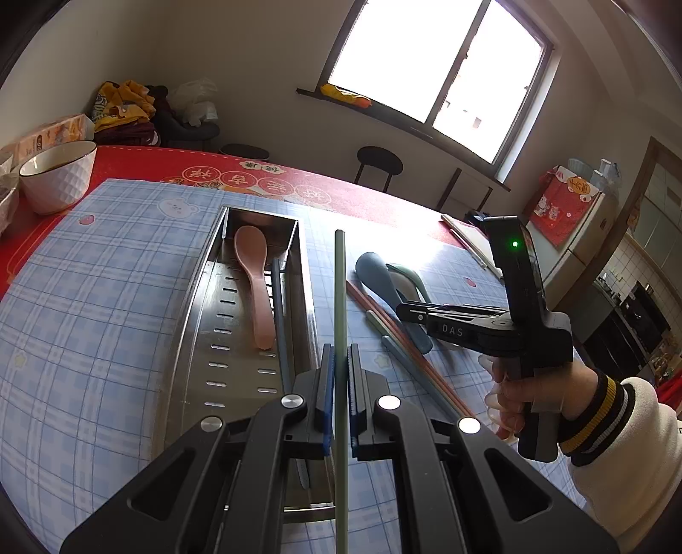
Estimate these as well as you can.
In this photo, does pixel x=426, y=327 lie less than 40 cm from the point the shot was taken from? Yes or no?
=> Yes
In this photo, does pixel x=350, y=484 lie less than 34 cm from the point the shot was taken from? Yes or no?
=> Yes
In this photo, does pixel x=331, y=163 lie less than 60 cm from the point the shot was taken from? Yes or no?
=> No
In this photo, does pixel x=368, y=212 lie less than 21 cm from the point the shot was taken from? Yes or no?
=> No
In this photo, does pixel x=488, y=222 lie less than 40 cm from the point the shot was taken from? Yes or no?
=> Yes
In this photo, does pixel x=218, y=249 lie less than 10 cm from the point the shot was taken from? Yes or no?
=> No
